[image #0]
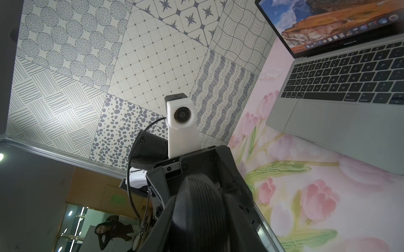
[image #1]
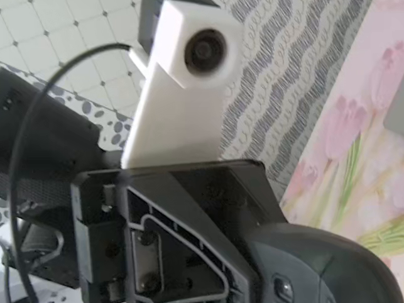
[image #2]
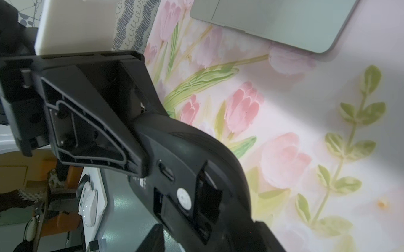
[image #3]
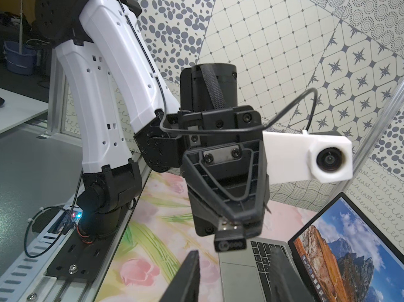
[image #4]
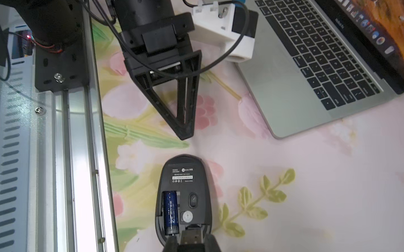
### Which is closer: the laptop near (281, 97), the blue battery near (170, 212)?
The blue battery.

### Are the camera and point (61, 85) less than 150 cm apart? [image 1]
Yes.

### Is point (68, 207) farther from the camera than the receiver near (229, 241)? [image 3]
Yes.

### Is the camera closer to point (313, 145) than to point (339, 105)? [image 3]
Yes.

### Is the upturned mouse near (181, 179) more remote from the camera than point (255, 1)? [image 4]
No.

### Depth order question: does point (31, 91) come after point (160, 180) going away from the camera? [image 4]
Yes.

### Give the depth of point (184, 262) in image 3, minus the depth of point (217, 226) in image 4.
-12.9 cm.

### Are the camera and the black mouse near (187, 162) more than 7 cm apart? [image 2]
Yes.

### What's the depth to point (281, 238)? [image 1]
About 14.4 cm.

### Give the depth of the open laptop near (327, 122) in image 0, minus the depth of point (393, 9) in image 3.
-21.5 cm.

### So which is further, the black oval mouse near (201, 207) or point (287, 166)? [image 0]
Point (287, 166).

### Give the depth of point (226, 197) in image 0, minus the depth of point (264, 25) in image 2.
-18.9 cm.

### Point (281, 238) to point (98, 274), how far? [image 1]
About 10.6 cm.

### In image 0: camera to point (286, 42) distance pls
About 42.0 cm.

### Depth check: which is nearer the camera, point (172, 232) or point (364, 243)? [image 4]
Point (172, 232).

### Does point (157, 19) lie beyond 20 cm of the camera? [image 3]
Yes.

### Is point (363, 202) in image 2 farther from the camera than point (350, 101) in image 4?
No.

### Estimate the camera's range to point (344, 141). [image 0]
About 26.1 cm.

